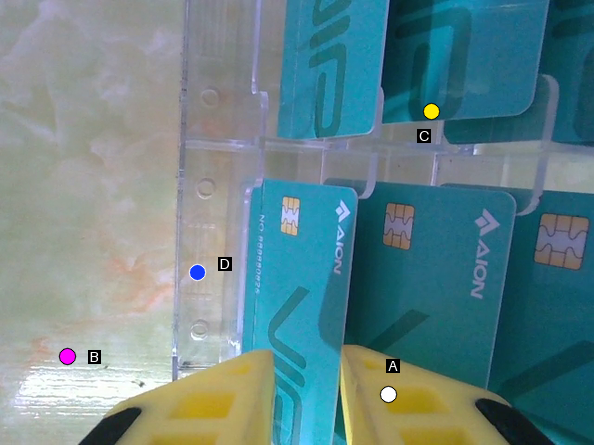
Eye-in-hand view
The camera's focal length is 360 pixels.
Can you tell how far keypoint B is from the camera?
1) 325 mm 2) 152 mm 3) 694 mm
2)

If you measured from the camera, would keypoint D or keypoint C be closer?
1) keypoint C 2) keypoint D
1)

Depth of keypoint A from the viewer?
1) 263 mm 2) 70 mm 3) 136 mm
2)

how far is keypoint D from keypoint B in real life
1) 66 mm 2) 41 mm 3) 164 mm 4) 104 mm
1)

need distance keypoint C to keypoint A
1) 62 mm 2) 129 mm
1)

